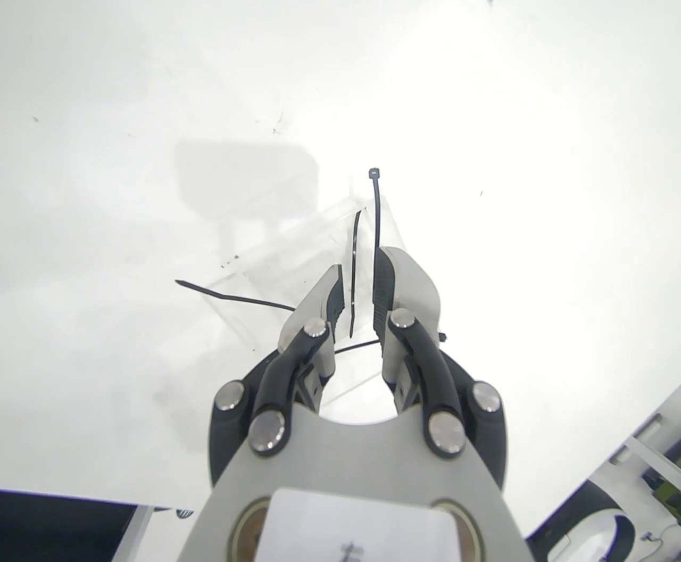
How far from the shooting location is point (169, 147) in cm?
12.3

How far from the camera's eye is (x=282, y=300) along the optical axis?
0.16 metres

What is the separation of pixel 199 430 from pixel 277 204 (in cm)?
17.4

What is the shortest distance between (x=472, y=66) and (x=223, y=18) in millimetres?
139

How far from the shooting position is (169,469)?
17.7cm

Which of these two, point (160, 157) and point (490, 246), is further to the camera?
point (490, 246)

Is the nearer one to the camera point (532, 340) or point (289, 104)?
point (289, 104)

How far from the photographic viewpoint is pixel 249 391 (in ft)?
0.24

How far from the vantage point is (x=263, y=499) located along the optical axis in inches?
1.95

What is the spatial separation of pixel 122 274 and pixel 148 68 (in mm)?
107

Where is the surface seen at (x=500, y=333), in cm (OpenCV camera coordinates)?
(12.9, 6.5, 21.7)

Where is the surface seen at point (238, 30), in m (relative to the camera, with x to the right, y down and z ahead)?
(-0.060, -0.114, 0.116)

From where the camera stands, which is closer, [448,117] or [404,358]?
[404,358]

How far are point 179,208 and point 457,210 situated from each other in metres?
0.18

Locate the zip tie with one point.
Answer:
(376, 214)

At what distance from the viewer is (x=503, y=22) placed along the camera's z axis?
0.468ft

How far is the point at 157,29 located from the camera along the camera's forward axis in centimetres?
10.9

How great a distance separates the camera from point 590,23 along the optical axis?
0.15 meters
